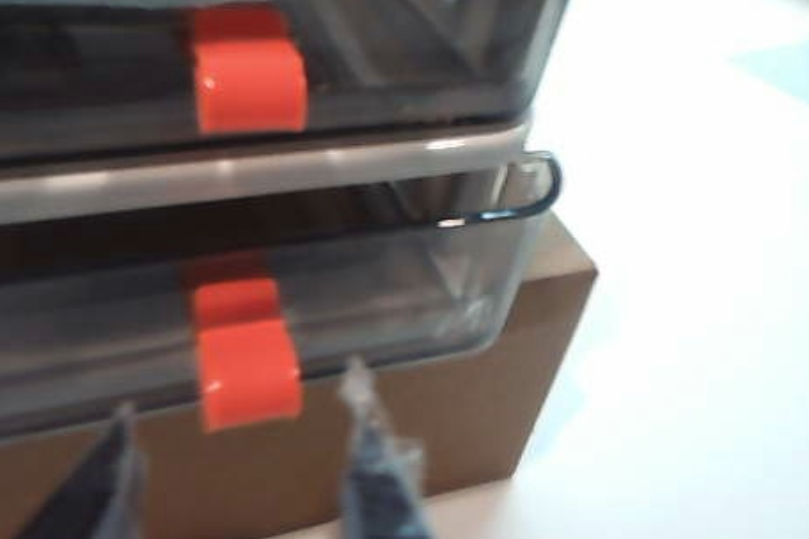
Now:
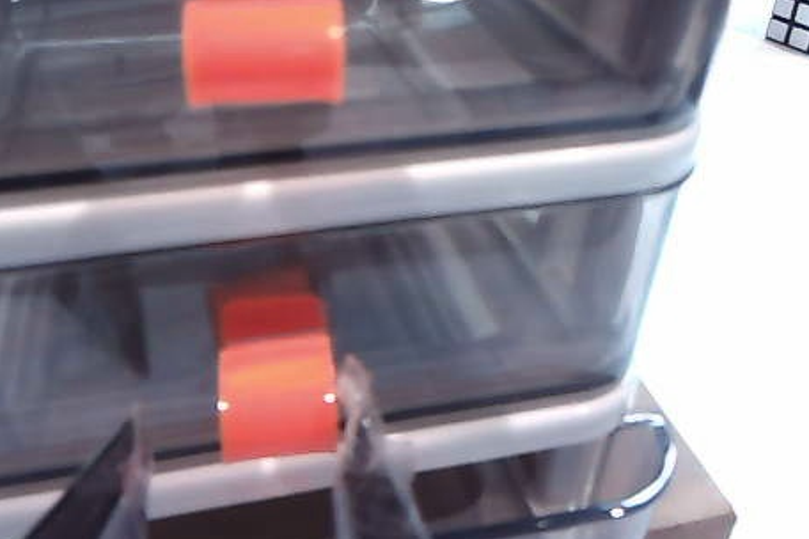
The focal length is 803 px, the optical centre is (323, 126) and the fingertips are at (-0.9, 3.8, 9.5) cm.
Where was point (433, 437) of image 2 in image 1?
[363, 154]
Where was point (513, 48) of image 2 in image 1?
out of view
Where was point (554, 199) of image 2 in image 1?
out of view
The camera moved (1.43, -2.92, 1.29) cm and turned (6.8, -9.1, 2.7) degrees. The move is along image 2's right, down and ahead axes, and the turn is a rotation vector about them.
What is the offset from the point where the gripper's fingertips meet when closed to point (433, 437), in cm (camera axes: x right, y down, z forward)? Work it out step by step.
Match in image 1: (363, 154)
Lens distortion: small
Corrected for the turn = (363, 154) rotated by (-6.8, 9.1, -2.7) degrees = (498, 247)
Shift in y = 247 − 437 = -190 px
Pixels from centre = 247 − 126 = 121 px
Depth = (focal length × move down − pixels from centre × move ahead) ÷ shift = (803 × (-2.92) − 121 × 1.29) ÷ (-190) = (-2344.76 − 156.09) ÷ (-190) = -2500.85 ÷ (-190) = 13.2 cm
Right of the camera = (x − centre x) × depth ÷ focal length = (433 − 323) × 13.2 ÷ 803 = 1.8 cm
Down from the camera = (y − centre y) × depth ÷ focal length = (437 − 126) × 13.2 ÷ 803 = 5.1 cm
Offset = (right, down, depth) − fingertips = (1.8, 5.1, 13.2) − (-0.9, 3.8, 9.5) = (2.7, 1.3, 3.7) cm
Between the fingers? no
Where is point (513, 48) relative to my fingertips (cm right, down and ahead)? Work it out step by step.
Match in image 1: out of view, so can't triangulate
Depth by eye ≈ 11.5 cm
Right of the camera = (x − centre x) × depth ÷ focal length = (513 − 323) × 11.5 ÷ 803 = 2.7 cm
Down from the camera = (y − centre y) × depth ÷ focal length = (48 − 126) × 11.5 ÷ 803 = -1.1 cm
Offset = (right, down, depth) − fingertips = (2.7, -1.1, 11.5) − (-0.9, 3.8, 9.5) = (3.6, -4.9, 2.0) cm
Between the fingers? no
